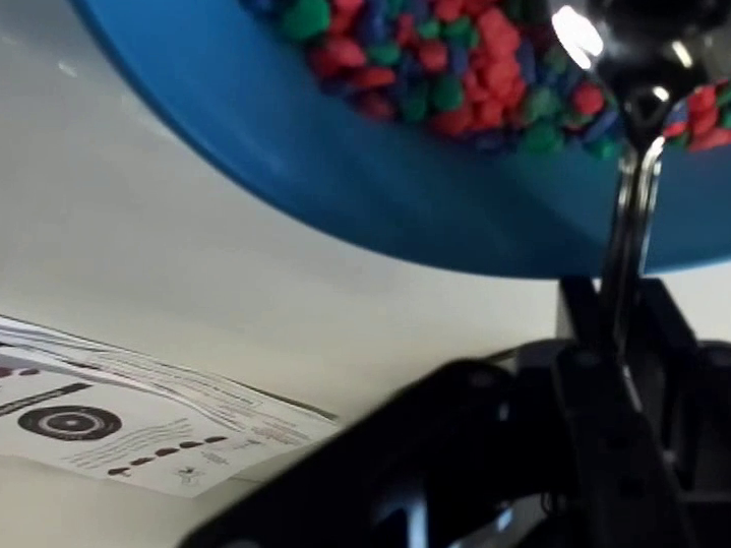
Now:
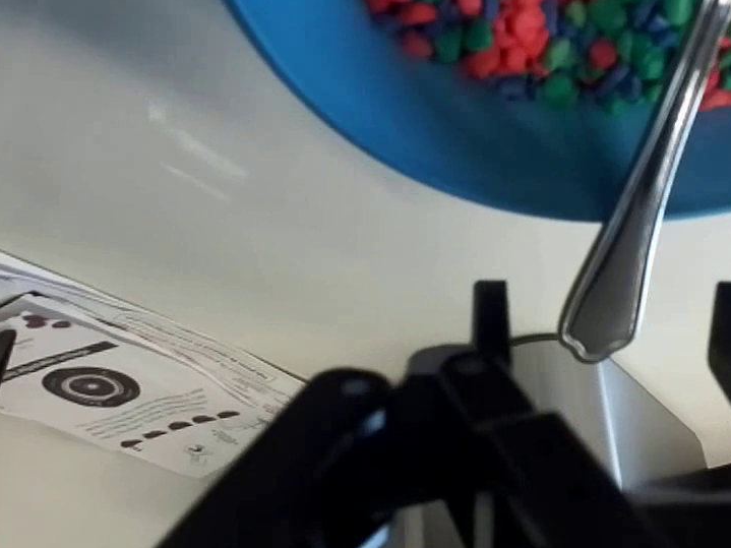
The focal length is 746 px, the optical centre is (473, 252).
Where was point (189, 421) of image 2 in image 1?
[176, 447]
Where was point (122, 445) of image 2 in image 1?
[109, 473]
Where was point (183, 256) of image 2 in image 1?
[152, 297]
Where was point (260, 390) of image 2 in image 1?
[247, 415]
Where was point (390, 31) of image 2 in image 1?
[345, 96]
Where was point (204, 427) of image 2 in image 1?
[193, 451]
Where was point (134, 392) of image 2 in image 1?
[116, 425]
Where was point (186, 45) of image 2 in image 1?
[127, 94]
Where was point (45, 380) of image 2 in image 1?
[20, 420]
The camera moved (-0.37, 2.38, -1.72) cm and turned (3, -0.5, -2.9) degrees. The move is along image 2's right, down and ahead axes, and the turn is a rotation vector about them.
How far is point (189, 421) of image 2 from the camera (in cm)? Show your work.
Same point in image 1: (176, 447)
Lens distortion: small
Corrected for the turn = (176, 447) rotated by (-3, 0.5, 2.9) degrees = (169, 473)
Disparity in y = 473 - 421 = 52 px
Pixels from centre = 473 - 252 = 221 px
Depth = (focal length * move down - pixels from centre * move ahead) / disparity = (746 * 2.38 - 221 * (-1.72)) / 52 = (1775.48 - (-380.12)) / 52 = 2155.6 / 52 = 41.5 cm
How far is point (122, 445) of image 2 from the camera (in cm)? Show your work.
Same point in image 1: (109, 473)
Lens distortion: small
Corrected for the turn = (109, 473) rotated by (-3, 0.5, 2.9) degrees = (99, 496)
Disparity in y = 496 - 445 = 51 px
Pixels from centre = 496 - 252 = 244 px
Depth = (focal length * move down - pixels from centre * move ahead) / disparity = (746 * 2.38 - 244 * (-1.72)) / 51 = (1775.48 - (-419.68)) / 51 = 2195.16 / 51 = 43.0 cm
